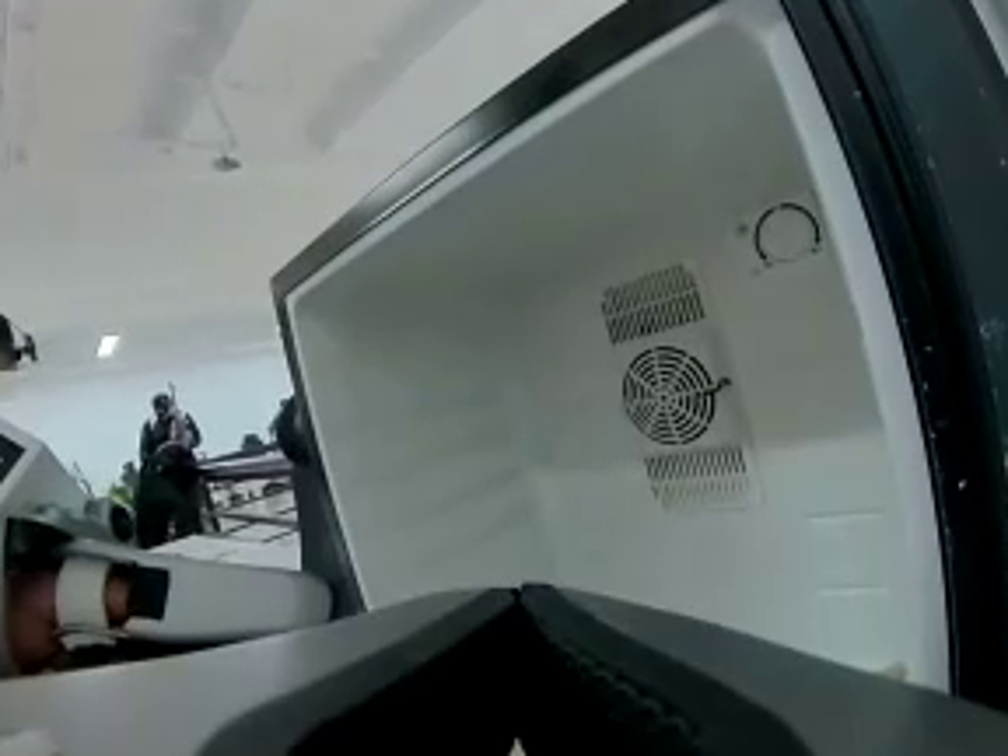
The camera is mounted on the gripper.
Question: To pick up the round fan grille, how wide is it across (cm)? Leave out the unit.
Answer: 7.8

